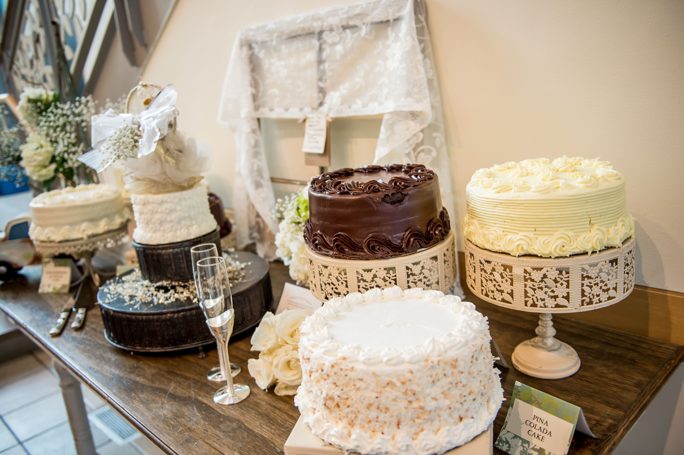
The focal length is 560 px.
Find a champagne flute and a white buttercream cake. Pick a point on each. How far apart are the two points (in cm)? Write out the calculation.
Champagne flute: at (219, 320), depth ~ 92.2 cm
White buttercream cake: at (547, 208), depth ~ 82.0 cm
Gap across the image ~ 53.1 cm
Depth gap = 92.2 - 82.0 = 10.2 cm
Distance = sqrt(gap across the image**2 + depth gap**2) = sqrt(53.1**2 + 10.2**2) = 54.1 cm
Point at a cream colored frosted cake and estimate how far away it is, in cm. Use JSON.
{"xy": [397, 372], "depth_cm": 66.0}
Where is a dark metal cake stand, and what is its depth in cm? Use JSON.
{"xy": [185, 314], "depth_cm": 111.4}
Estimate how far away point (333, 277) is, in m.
0.925
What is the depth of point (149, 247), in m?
1.172
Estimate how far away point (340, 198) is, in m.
0.893
